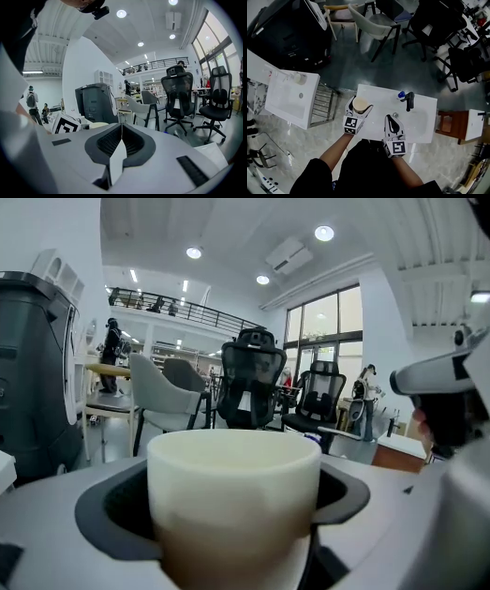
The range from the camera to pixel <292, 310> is five hundred fifty-nine centimetres.
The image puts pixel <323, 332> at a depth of four hundred thirty-eight centimetres.
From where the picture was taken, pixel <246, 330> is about one hundred five centimetres away.
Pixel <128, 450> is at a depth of ninety-one centimetres.
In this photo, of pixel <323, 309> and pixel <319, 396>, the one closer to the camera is pixel <319, 396>.
